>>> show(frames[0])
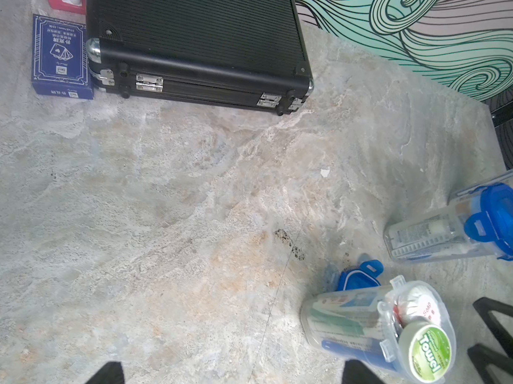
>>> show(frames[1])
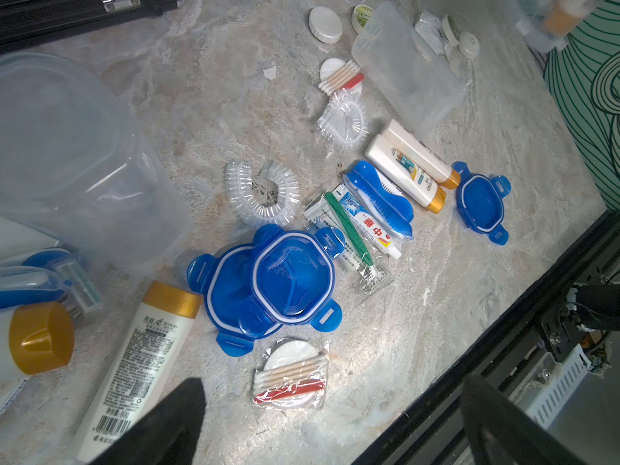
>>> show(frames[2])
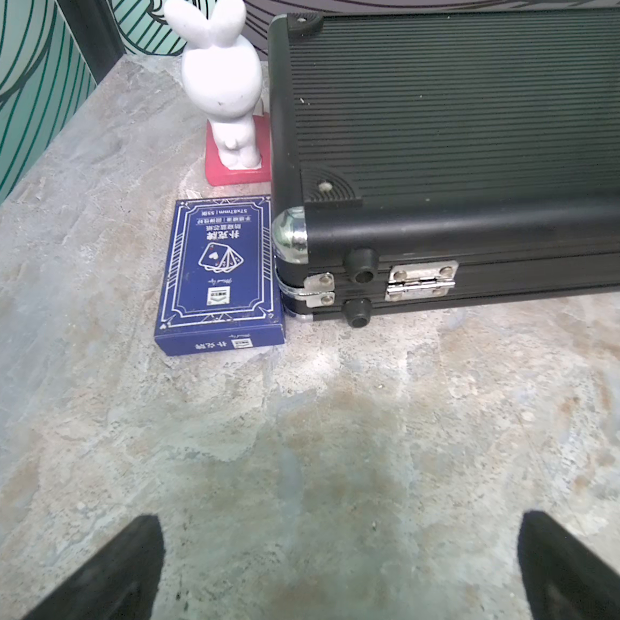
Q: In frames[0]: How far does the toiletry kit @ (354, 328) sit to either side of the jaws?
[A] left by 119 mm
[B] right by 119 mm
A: [B]
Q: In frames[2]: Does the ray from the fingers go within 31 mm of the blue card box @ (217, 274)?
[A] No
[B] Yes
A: [A]
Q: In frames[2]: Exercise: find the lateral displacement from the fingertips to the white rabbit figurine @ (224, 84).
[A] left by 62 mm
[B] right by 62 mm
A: [A]
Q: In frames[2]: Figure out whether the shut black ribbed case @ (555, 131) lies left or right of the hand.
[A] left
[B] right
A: [B]
